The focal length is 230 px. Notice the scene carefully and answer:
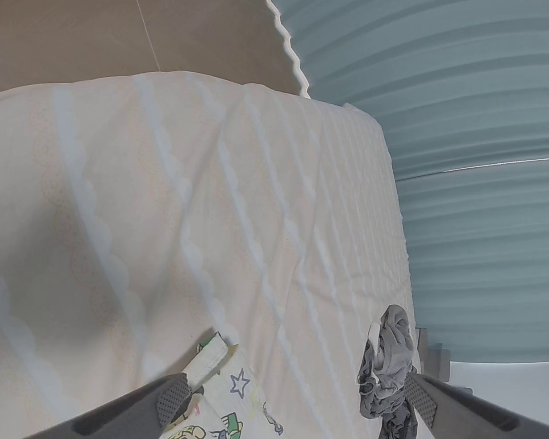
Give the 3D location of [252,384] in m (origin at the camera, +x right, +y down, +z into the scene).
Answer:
(-0.024, 0.155, 0.185)

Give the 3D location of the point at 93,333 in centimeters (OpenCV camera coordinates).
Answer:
(-12.5, 7.0, 12.1)

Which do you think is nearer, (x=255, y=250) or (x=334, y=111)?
(x=255, y=250)

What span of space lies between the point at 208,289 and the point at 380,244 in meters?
0.63

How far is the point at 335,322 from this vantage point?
1.261 ft

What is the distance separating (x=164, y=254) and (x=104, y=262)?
0.05 m

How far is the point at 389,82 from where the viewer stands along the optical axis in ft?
3.90

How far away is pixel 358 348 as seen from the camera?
453 mm

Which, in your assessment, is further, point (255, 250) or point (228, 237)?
point (255, 250)

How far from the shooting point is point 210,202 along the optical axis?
230 mm

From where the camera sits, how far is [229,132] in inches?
10.62

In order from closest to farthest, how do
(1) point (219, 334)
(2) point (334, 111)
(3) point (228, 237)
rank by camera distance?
(1) point (219, 334)
(3) point (228, 237)
(2) point (334, 111)

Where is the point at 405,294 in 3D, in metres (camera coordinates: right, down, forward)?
(0.660, 0.358, 1.006)

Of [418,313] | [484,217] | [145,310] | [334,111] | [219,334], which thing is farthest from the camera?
[418,313]

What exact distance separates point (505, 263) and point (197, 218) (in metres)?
1.75

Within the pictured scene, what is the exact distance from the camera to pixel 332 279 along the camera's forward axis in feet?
1.31

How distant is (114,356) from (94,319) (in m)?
0.03

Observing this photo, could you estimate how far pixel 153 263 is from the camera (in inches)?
6.71

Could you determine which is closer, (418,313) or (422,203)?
(422,203)

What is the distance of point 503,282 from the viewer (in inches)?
41.68

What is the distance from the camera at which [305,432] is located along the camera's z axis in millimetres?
257

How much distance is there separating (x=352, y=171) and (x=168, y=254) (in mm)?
517

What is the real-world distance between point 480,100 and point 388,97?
0.53 metres
